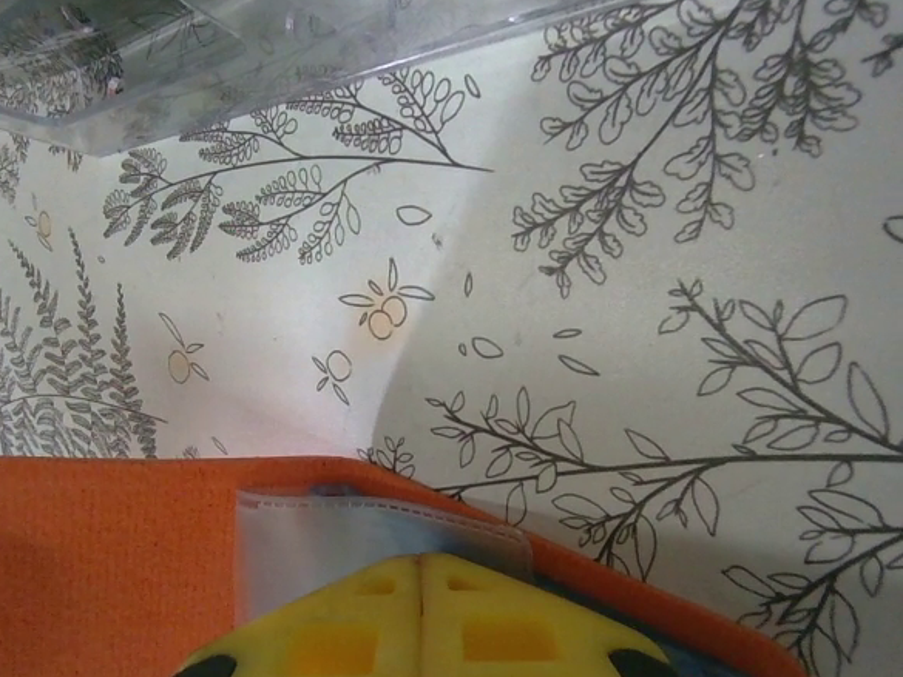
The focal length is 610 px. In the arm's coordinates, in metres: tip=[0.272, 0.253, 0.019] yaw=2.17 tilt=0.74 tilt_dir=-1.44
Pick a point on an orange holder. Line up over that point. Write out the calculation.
Orange holder: pixel (71, 557)
Where the gripper would land: (449, 567)
Gap right in the image: about -0.048 m
Gap up in the image: about 0.002 m
Image right, in the arm's axes = (cos(yaw), sin(yaw)) = (cos(2.17), sin(2.17)) = (-0.564, 0.826)
Image up, in the arm's axes = (-sin(yaw), cos(yaw)) = (-0.826, -0.564)
Move = gap right * image right + gap up * image up = -0.048 * (-0.564, 0.826) + 0.002 * (-0.826, -0.564) = (0.025, -0.041) m
New position = tip + move = (0.272, 0.253) + (0.025, -0.041) = (0.297, 0.212) m
Length of the move = sqrt(0.025^2 + (-0.041)^2) = 0.048 m
Lined up already (within 0.02 m)? 0.048 >= 0.02, so no
